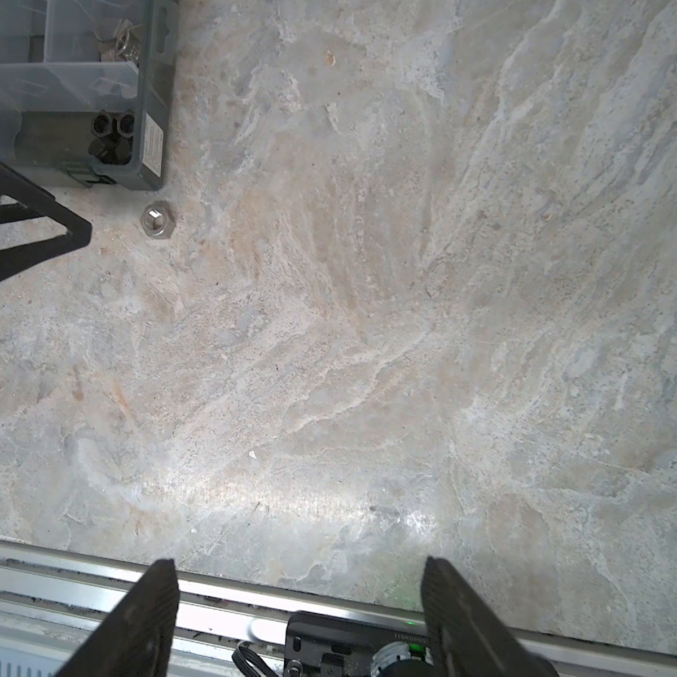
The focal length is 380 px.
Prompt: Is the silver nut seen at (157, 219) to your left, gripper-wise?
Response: yep

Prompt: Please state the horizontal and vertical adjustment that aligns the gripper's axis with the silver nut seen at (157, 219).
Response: left 11.8cm and up 4.5cm

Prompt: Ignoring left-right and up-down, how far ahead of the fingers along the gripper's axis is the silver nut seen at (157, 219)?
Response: 28.6cm

